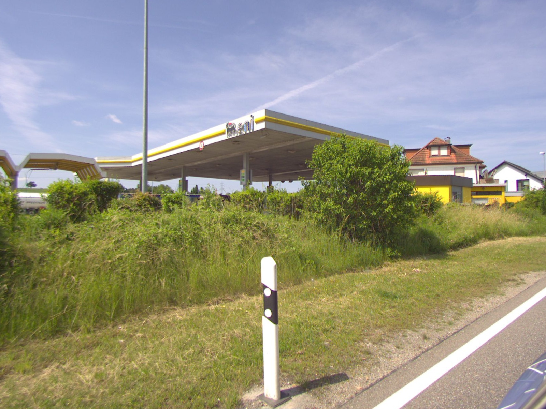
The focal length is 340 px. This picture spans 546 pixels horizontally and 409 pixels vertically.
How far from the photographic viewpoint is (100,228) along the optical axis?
590 centimetres

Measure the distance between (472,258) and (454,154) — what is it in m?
36.8

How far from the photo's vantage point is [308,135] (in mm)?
19865

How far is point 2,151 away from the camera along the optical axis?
64.4ft

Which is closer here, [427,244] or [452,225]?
[427,244]

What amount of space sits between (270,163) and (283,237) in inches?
1000

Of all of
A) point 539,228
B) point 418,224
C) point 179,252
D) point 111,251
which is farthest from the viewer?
point 539,228

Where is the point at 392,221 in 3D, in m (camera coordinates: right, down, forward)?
(3.88, 0.52, 11.06)

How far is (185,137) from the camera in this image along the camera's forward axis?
79.7 feet

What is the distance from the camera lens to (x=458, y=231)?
38.8 feet

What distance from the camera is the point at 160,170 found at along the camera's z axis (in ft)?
120

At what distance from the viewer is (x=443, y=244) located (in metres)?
11.1

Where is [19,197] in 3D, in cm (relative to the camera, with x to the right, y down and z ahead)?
(-458, -12, 604)

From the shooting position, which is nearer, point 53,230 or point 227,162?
point 53,230

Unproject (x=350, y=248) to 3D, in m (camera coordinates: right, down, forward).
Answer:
(1.99, 1.10, 8.74)

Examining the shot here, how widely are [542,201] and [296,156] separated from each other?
17.4 meters

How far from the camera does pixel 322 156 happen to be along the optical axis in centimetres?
980

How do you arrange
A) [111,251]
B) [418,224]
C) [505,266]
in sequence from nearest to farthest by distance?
1. [111,251]
2. [505,266]
3. [418,224]

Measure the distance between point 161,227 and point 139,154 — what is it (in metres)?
27.6

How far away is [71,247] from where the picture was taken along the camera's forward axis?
5.25 m

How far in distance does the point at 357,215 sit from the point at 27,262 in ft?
25.7

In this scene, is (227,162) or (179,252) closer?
(179,252)

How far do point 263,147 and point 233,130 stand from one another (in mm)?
3852
